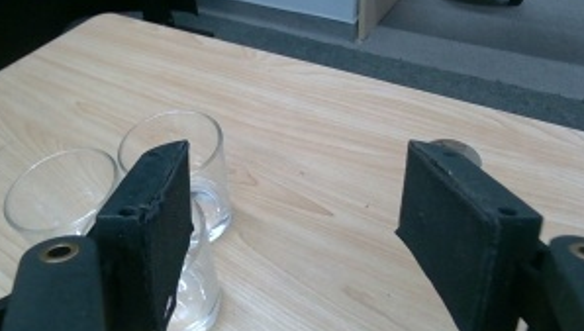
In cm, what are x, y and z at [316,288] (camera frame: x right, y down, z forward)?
(1.6, 8.6, 30.2)

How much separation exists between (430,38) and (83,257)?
1706 millimetres

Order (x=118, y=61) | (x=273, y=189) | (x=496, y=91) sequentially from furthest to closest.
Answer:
(x=496, y=91), (x=118, y=61), (x=273, y=189)

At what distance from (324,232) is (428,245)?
0.799ft

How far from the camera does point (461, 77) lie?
142.9 cm

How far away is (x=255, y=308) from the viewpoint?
293mm

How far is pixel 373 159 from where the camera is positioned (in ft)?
1.265

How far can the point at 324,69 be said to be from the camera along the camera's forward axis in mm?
487

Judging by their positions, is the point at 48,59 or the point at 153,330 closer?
the point at 153,330

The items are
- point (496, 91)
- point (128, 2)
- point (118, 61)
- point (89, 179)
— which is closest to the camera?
point (89, 179)

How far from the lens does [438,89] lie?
1396 millimetres

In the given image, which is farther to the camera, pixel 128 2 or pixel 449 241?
pixel 128 2

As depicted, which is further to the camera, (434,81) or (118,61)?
(434,81)

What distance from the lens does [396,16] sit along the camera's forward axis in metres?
1.736

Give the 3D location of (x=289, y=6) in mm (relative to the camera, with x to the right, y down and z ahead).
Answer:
(-13, -634, 1674)

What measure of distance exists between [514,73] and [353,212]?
4.322 feet

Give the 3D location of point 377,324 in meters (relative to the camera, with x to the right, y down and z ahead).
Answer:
(0.054, 0.102, 0.283)

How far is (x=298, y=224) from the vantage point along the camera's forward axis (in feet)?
1.115

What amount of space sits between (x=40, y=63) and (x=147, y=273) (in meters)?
0.580

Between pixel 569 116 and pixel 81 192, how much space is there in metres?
1.371

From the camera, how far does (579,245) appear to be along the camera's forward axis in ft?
0.229

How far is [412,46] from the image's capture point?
5.175ft

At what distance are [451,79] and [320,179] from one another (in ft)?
3.951
